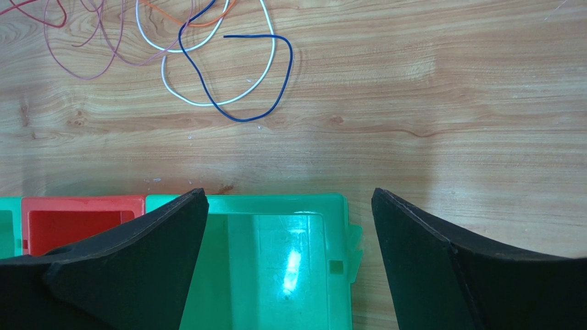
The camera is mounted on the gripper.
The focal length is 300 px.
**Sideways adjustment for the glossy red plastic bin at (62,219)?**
19.4 centimetres left to line up with the glossy red plastic bin at (62,219).

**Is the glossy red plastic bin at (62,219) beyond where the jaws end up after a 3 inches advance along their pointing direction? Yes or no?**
no

